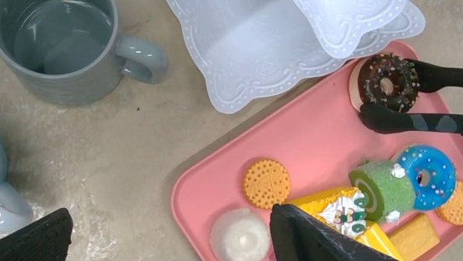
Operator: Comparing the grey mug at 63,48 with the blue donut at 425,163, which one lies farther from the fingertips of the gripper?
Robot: the blue donut
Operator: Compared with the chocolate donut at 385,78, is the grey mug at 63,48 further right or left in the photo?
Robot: left
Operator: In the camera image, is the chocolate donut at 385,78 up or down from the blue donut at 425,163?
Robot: up
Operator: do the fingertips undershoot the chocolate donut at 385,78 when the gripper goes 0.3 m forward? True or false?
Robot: false
